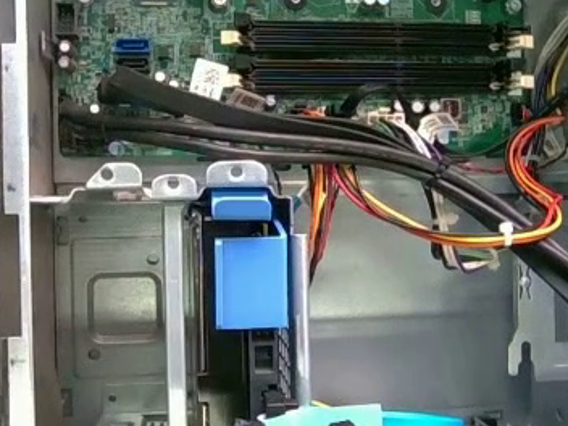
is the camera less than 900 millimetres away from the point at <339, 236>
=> Yes.
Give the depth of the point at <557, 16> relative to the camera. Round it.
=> Roughly 36 centimetres.
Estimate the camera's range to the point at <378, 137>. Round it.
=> Roughly 28 centimetres.
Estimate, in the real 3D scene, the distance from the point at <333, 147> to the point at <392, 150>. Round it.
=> Roughly 3 centimetres.
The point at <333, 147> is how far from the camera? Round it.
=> Roughly 26 centimetres.
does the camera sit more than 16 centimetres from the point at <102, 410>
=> Yes.
